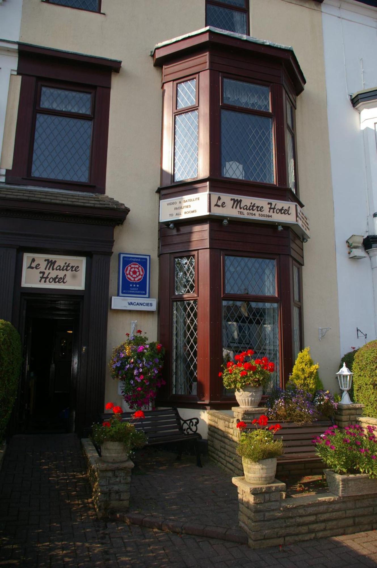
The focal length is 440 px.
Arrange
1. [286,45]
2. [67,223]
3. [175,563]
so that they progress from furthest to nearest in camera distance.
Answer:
1. [286,45]
2. [67,223]
3. [175,563]

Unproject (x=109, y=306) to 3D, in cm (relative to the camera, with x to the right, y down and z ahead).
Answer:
(-146, 41, 819)

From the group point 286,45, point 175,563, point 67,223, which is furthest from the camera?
point 286,45

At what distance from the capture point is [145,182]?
885 centimetres

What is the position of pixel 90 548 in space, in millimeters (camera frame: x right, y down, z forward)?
(-929, 2517, 4203)

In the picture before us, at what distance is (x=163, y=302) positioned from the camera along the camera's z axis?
27.5 feet

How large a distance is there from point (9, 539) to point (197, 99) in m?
7.84

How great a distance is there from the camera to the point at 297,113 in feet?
33.4

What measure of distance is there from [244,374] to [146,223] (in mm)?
3843

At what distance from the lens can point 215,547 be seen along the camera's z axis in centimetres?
433

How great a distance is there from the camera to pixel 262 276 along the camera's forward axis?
8406 millimetres

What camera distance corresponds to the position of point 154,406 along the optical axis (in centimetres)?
805

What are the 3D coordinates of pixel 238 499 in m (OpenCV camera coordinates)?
(0.59, 2.54, 5.21)

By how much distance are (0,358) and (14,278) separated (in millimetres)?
2829

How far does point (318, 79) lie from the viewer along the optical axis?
10.6 metres

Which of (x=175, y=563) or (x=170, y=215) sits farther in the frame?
(x=170, y=215)

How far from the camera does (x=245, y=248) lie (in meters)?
8.27

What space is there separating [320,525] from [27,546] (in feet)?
9.67

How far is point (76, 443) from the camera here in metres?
7.52

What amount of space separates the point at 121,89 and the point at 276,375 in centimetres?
648

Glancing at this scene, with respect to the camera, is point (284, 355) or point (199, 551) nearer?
point (199, 551)

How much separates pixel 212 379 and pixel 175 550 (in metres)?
3.57

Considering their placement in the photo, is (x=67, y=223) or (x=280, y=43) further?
(x=280, y=43)
